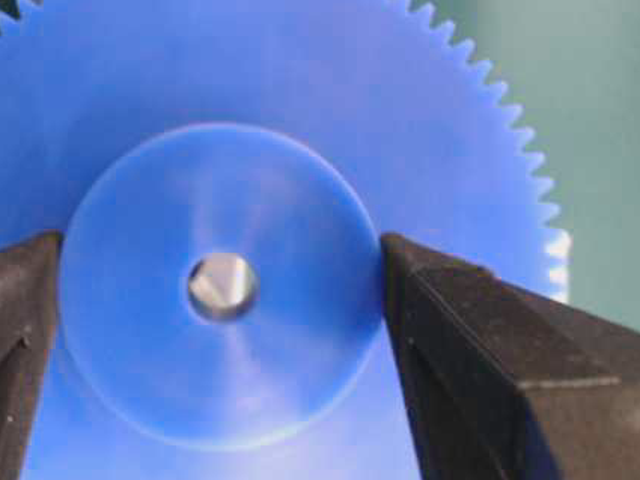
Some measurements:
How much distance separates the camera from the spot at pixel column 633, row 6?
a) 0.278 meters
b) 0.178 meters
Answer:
a
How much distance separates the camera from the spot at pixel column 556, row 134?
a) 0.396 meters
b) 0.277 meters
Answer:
b
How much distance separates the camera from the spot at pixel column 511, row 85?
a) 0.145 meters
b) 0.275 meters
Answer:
b
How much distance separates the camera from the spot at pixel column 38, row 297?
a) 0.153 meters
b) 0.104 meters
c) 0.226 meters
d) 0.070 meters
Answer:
a
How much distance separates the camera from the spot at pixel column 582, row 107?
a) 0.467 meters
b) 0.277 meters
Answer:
b
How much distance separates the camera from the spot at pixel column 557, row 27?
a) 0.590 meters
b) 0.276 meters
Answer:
b
